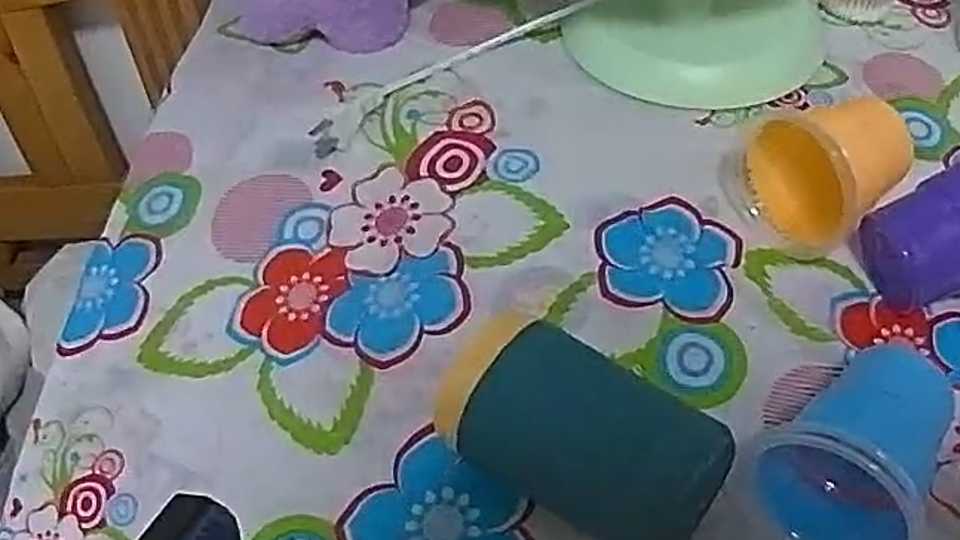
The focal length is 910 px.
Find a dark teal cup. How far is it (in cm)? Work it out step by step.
Location: (600, 447)
Edges: (456, 365), (708, 508)
Size in the image = sqrt((708 - 456)**2 + (508 - 365)**2) = 290 px
True size ~ 11.3 cm
Distance = focal length * true size / size in the image = 910 * 11.3 / 290 = 35.5 cm
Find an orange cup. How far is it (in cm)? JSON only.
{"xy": [830, 157], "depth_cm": 42.9}
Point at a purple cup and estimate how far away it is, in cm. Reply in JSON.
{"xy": [956, 232], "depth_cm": 41.3}
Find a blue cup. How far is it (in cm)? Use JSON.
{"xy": [852, 454], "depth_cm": 30.8}
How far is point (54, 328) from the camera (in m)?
0.626
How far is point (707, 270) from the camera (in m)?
0.465
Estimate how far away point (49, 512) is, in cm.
35.6
